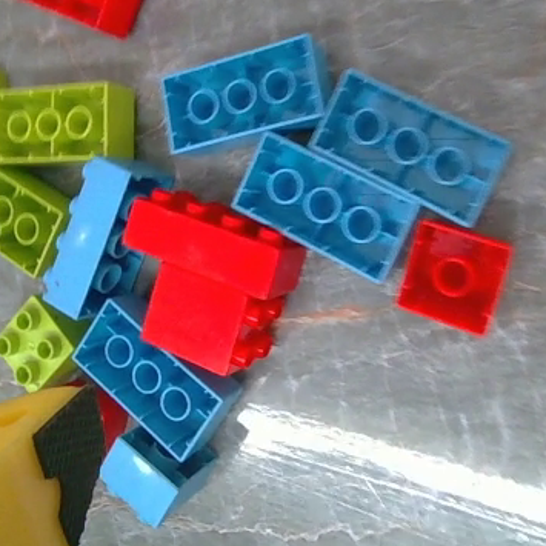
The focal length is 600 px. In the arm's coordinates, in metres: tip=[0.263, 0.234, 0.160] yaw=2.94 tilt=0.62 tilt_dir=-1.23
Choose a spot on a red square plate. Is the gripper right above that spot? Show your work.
Red square plate: at (454, 276)
Where the gripper would land: (451, 315)
Offset right in the image ≈ 0.001 m
Offset up in the image ≈ 0.014 m
Image right, in the arm's axes = (cos(yaw), sin(yaw)) = (cos(2.94), sin(2.94)) = (-0.980, 0.200)
Image up, in the arm's axes = (-sin(yaw), cos(yaw)) = (-0.200, -0.980)
Move = offset right × image right + offset up × image up = 0.001 × (-0.980, 0.200) + 0.014 × (-0.200, -0.980) = (-0.004, -0.014) m
New position = tip + move = (0.263, 0.234) + (-0.004, -0.014) = (0.259, 0.220) m
Distance to move = √((-0.004)² + (-0.014)²) = 0.015 m
Lined up (within 0.02 m)? 0.015 < 0.02, so yes
